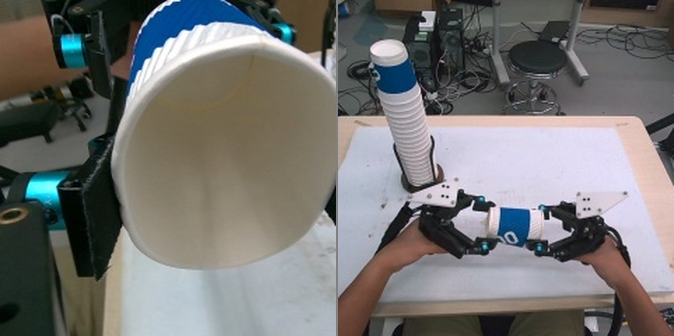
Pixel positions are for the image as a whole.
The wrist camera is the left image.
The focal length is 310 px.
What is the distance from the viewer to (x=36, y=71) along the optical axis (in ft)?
1.094

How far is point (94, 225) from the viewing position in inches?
3.11

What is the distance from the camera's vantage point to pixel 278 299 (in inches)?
7.87

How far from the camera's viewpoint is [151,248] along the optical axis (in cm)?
9.6

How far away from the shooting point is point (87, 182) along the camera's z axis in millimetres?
76

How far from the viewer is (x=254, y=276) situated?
0.218 metres

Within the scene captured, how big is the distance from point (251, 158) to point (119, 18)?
4.69 inches

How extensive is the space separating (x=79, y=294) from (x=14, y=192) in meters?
0.306

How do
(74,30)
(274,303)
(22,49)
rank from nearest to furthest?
(74,30), (274,303), (22,49)

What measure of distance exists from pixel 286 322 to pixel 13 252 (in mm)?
182

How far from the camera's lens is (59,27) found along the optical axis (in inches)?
6.53

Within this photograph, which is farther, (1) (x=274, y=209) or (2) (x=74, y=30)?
(2) (x=74, y=30)

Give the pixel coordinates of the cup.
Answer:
(233, 154)

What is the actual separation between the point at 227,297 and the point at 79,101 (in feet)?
7.319

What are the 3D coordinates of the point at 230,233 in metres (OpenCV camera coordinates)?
(0.023, 0.024, 0.111)

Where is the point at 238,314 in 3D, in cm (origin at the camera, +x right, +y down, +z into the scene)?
(4.7, 9.7, 19.8)

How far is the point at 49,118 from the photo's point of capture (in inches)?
17.41

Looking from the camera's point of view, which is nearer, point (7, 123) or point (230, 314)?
point (230, 314)
